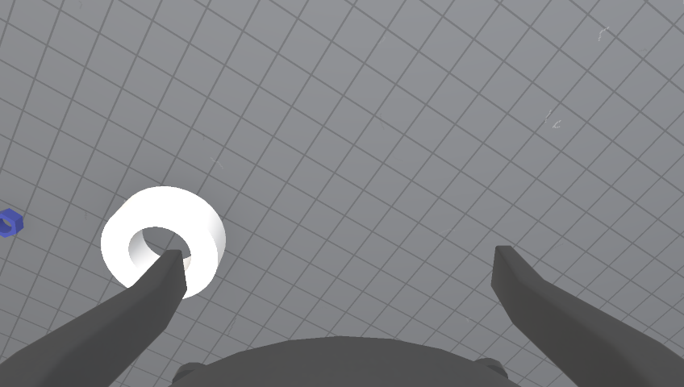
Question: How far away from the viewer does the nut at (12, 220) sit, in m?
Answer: 0.246m

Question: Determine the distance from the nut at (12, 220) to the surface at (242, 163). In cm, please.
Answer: 12.6cm

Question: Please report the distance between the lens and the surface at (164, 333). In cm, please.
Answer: 28.7cm

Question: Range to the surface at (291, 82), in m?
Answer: 0.224m

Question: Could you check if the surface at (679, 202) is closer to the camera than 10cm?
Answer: No

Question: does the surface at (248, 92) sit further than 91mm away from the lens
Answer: Yes

